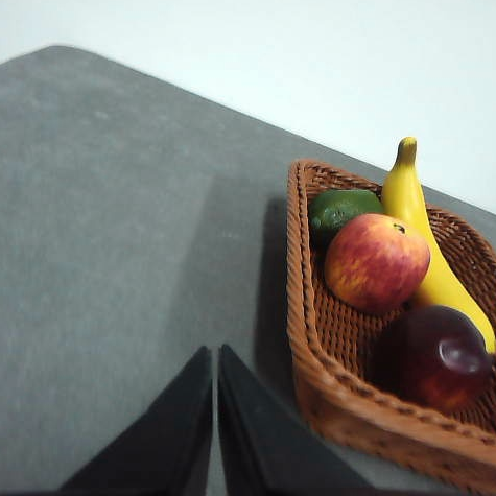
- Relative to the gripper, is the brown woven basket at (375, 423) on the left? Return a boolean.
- False
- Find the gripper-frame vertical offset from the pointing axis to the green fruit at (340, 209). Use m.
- 0.037 m down
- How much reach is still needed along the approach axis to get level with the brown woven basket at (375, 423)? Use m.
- Around 0.066 m
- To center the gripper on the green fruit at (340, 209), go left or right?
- Right
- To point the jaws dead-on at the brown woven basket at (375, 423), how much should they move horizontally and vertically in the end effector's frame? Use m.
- 0.070 m right, 0.078 m down
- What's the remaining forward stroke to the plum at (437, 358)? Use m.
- Around 0.114 m
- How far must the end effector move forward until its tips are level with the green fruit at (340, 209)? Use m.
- Around 0.271 m
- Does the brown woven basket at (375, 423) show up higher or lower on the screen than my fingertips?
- Lower
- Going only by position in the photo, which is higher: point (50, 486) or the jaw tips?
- The jaw tips
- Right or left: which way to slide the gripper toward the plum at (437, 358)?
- Right
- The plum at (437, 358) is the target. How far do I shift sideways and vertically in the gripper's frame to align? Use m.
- 0.118 m right, 0.076 m down
